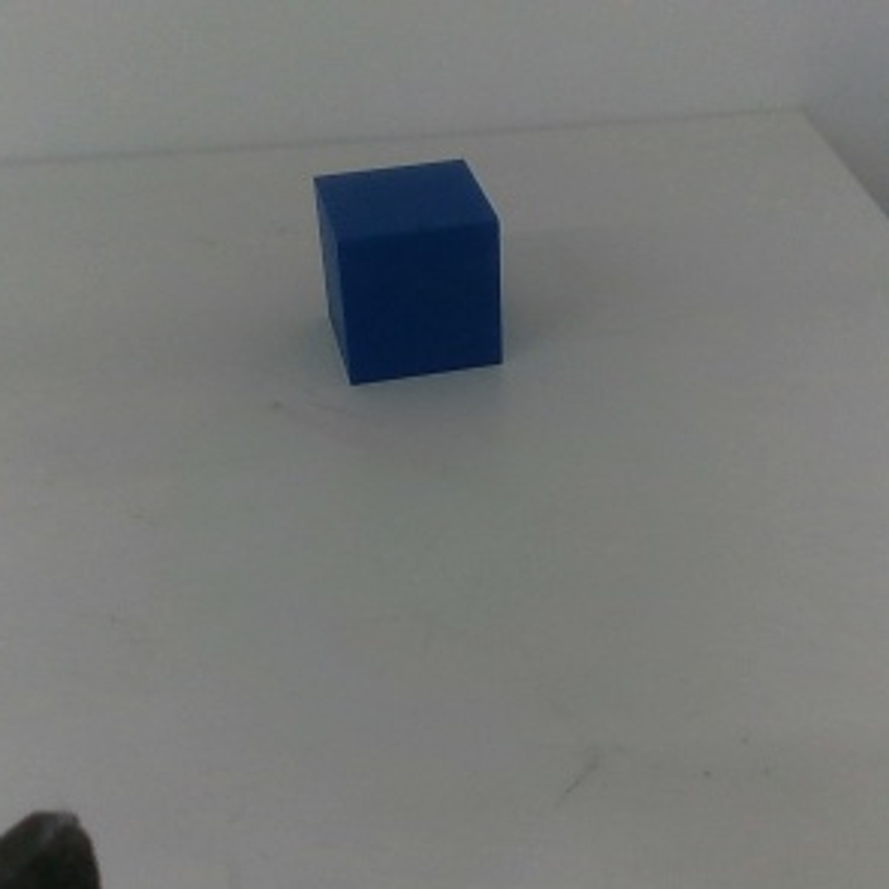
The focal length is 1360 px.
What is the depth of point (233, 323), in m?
0.486
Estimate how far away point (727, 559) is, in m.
0.365
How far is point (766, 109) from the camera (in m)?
0.632
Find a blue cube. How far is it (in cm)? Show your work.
Location: (411, 269)
Opposite edges: (400, 165), (426, 375)
Apparent span = √((426 − 400)² + (375 − 165)²) = 212 px
Actual span ≈ 7.0 cm
Distance = focal length × actual span / apparent span = 1360 × 7.0 / 212 = 44.9 cm
